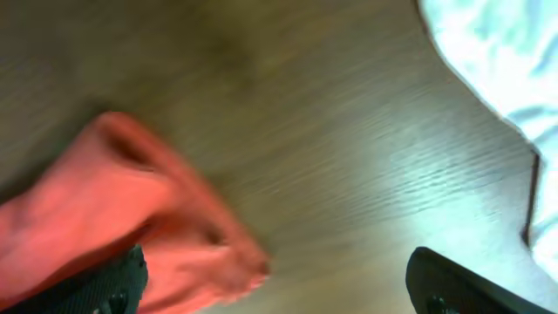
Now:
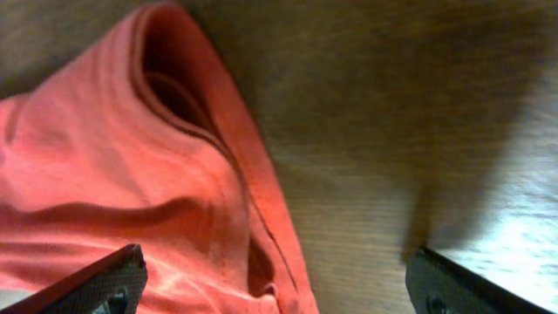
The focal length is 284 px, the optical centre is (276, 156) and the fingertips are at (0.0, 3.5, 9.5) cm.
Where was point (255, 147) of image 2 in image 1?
[187, 167]
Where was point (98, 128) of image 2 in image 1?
[88, 192]
